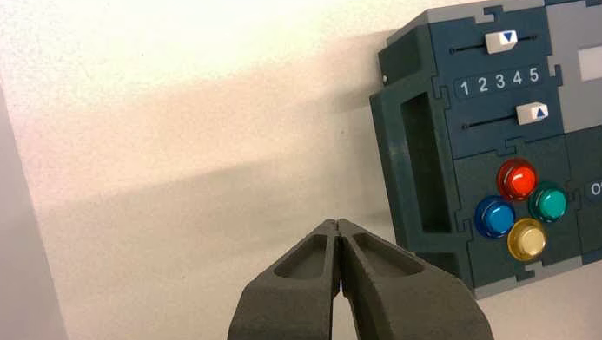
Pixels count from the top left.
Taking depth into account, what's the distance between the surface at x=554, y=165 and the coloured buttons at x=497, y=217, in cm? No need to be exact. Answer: roughly 7 centimetres
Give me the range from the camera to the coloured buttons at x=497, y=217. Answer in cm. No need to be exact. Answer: roughly 27 centimetres
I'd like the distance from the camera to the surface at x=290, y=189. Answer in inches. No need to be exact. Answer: roughly 14 inches
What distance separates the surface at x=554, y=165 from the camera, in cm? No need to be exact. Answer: roughly 29 centimetres
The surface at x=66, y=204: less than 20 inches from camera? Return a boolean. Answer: true
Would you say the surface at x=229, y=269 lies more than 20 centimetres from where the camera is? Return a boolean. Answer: true
